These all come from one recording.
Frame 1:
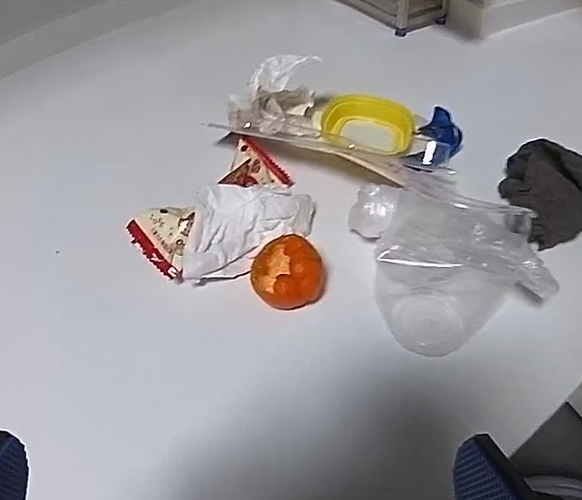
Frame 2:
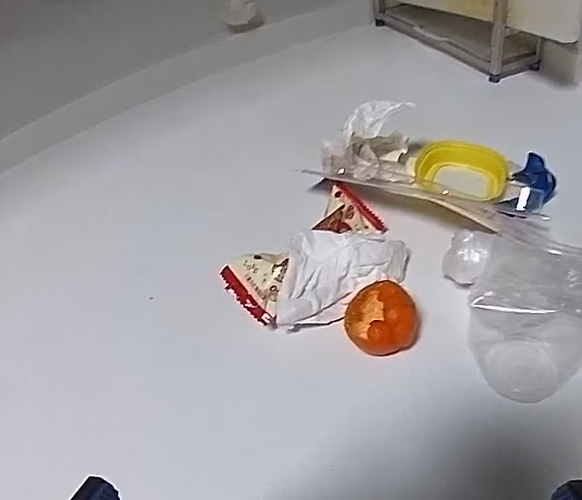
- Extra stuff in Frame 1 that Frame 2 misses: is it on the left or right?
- right
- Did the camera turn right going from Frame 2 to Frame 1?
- yes
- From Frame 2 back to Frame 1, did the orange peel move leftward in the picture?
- yes
